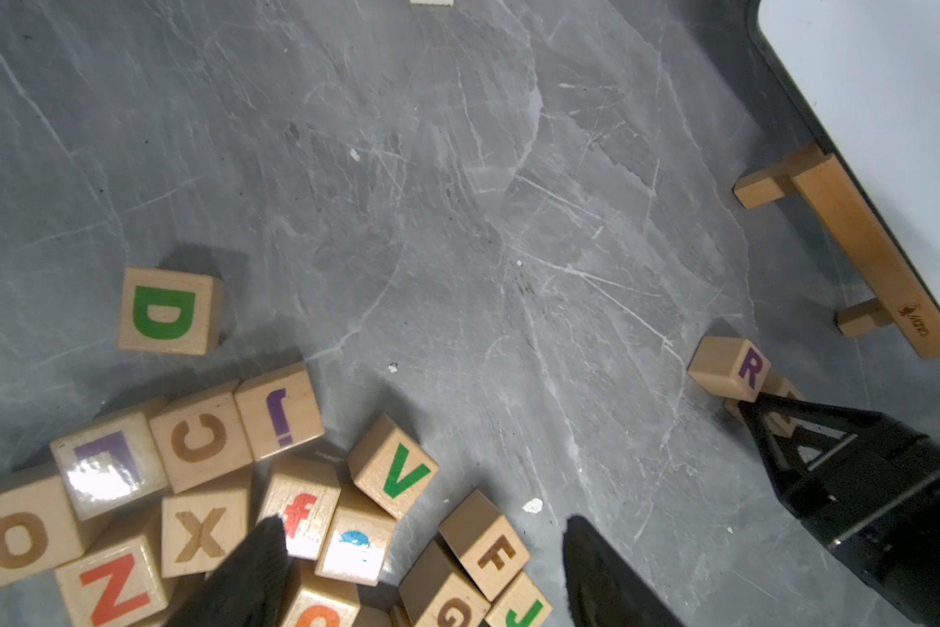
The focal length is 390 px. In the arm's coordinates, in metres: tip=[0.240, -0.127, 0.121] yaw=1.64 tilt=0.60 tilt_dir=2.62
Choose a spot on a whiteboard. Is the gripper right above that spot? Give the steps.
Whiteboard: at (887, 39)
Going straight down, the gripper lands at: (355, 426)
Offset right in the picture ≈ 0.263 m
Offset up in the picture ≈ 0.186 m
Picture right, in the arm's axes = (cos(yaw), sin(yaw)) = (cos(1.64), sin(1.64)) = (-0.069, 0.998)
Picture up, in the arm's axes = (-sin(yaw), cos(yaw)) = (-0.998, -0.069)
Move = offset right × picture right + offset up × picture up = 0.263 × (-0.069, 0.998) + 0.186 × (-0.998, -0.069) = (-0.204, 0.250) m
Target = tip + move = (0.240, -0.127) + (-0.204, 0.250) = (0.036, 0.123) m
Distance to move = √((-0.204)² + 0.250²) = 0.323 m
Lined up (within 0.02 m)? 0.323 ≥ 0.02, so no
